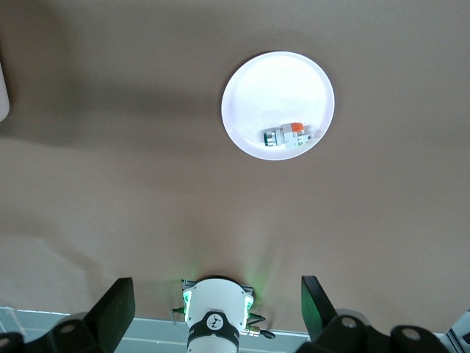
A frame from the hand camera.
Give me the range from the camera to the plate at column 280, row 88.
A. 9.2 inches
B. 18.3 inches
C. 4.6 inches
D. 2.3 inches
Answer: B.
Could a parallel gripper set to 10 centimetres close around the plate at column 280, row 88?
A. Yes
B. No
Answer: B.
